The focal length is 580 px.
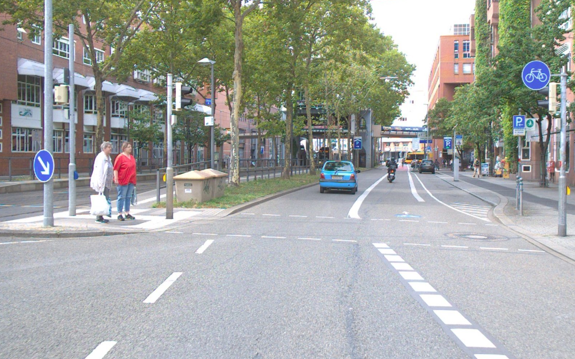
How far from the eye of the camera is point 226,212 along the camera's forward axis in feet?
50.8

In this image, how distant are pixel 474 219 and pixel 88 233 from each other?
9.79 meters

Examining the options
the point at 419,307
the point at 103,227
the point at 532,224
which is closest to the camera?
the point at 419,307

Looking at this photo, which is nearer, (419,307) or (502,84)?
(419,307)

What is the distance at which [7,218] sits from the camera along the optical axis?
14.1 m

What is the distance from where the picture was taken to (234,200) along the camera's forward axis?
18202 millimetres

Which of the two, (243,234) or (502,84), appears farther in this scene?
(502,84)

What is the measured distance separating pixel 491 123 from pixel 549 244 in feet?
142

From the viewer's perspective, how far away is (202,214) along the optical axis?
49.0ft

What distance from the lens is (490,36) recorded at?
62.2m

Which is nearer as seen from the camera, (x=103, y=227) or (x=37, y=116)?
(x=103, y=227)

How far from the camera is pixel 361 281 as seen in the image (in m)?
7.43

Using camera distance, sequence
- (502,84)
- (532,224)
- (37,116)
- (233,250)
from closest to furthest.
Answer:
(233,250) → (532,224) → (502,84) → (37,116)

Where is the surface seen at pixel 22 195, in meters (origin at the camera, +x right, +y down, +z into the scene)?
(-10.23, 0.58, 22.96)

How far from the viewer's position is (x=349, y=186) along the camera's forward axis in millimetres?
24445

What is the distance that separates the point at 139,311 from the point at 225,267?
2384 millimetres

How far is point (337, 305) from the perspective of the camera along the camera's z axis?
6.21 metres

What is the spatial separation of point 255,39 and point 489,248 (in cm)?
3417

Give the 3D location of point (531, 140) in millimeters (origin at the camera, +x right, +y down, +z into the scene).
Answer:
(18324, -2767, 43227)

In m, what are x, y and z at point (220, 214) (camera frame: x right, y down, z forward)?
(-1.74, 0.86, 15.26)

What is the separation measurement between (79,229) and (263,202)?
28.1ft

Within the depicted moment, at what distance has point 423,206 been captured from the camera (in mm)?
19146

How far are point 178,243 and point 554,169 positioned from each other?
117ft
